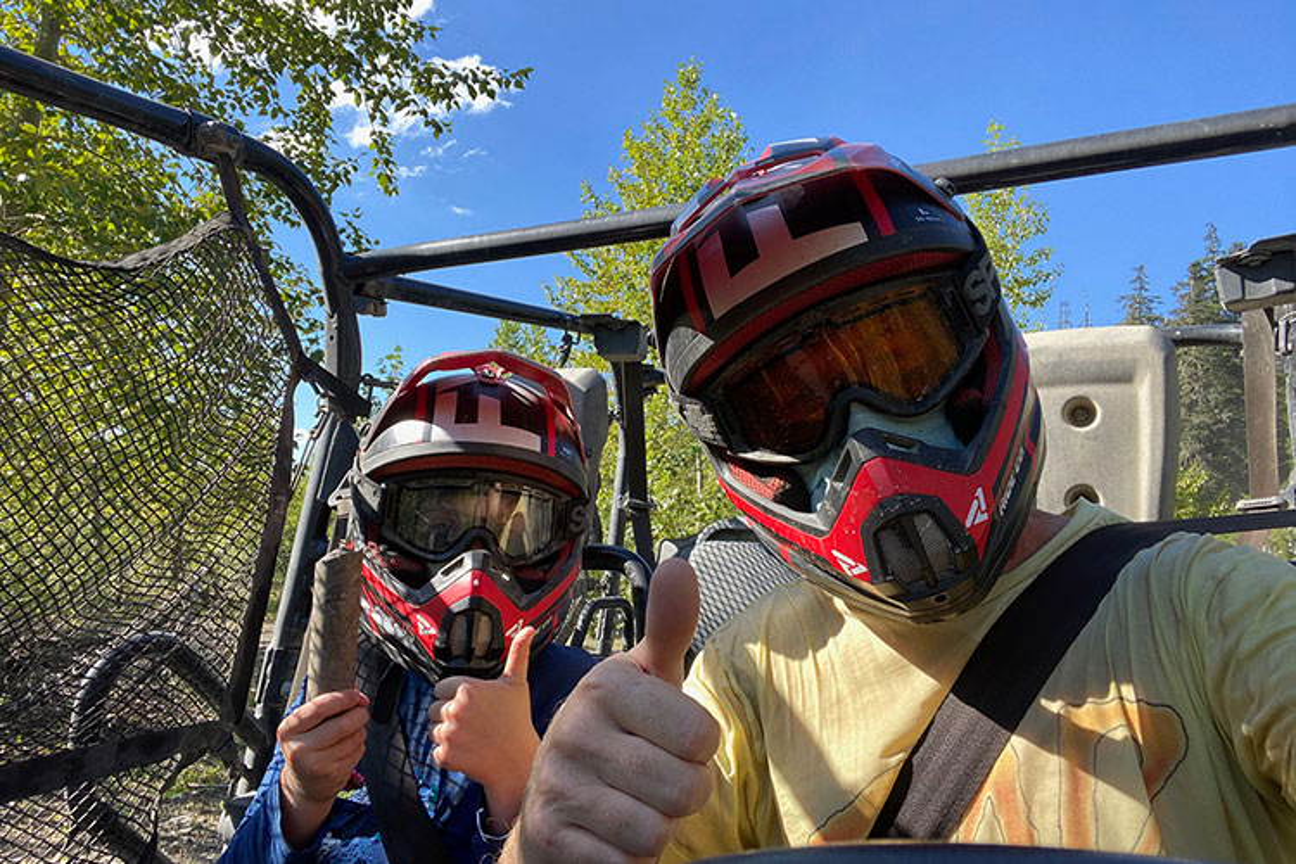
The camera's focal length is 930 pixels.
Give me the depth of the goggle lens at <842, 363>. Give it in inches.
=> roughly 23.0 in
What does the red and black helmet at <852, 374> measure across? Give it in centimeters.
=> roughly 20.8 cm
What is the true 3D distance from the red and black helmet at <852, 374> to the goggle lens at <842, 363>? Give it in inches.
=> roughly 0.4 in
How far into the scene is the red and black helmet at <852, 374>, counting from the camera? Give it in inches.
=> roughly 22.9 in
